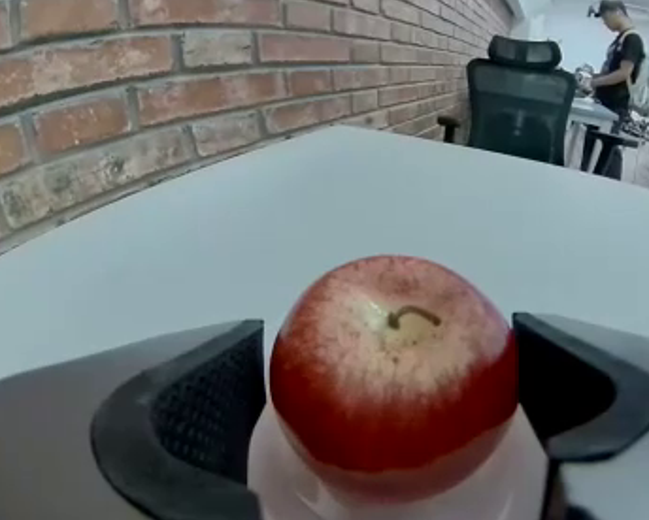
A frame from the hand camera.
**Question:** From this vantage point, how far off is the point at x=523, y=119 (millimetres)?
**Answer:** around 897 mm

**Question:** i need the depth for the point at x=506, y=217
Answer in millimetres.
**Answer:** around 234 mm

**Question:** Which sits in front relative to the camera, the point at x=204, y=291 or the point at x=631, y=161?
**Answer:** the point at x=204, y=291

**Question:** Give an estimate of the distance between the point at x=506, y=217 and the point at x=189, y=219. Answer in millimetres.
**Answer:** around 315 mm

